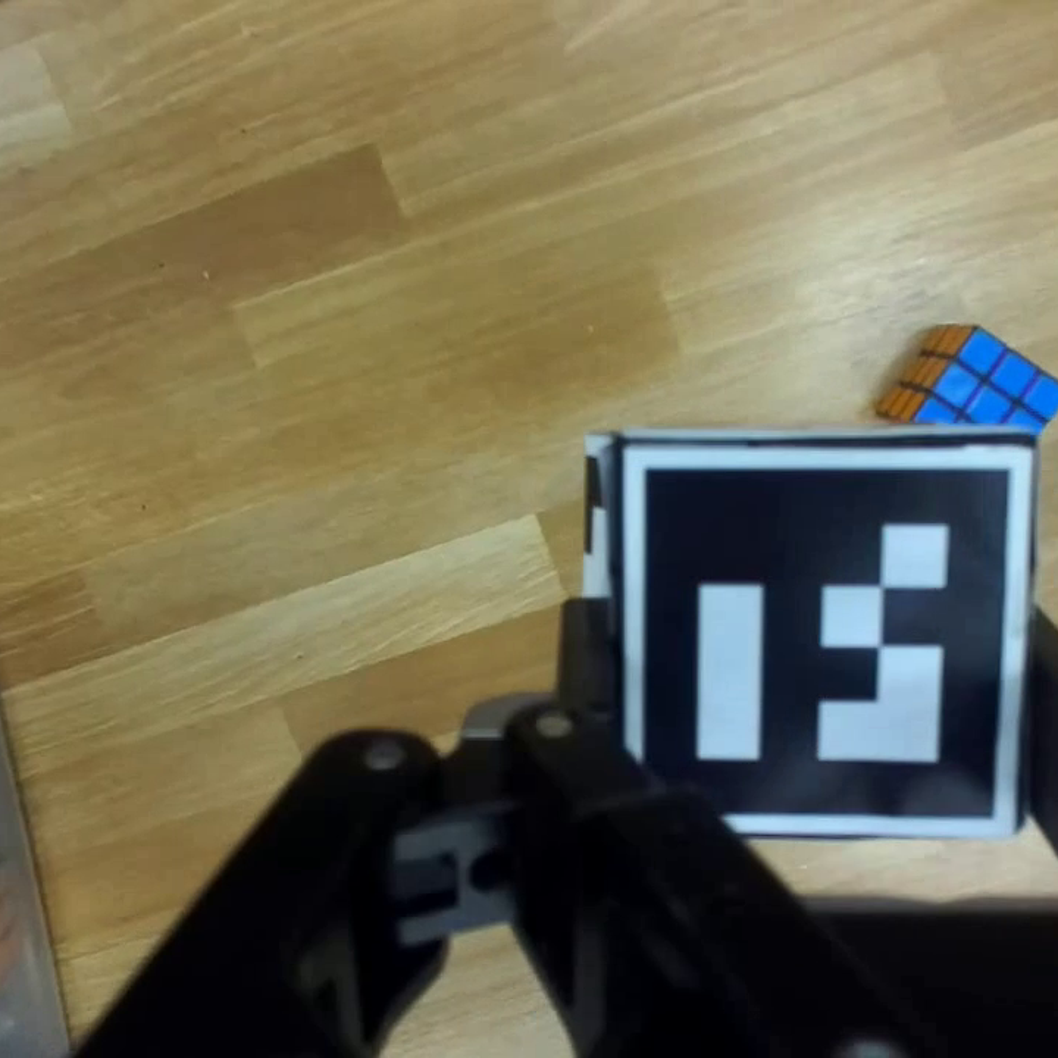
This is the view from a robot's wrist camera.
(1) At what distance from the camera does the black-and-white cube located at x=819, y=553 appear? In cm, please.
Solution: 14.6cm.
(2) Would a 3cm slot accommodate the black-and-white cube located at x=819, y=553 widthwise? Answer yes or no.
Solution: No.
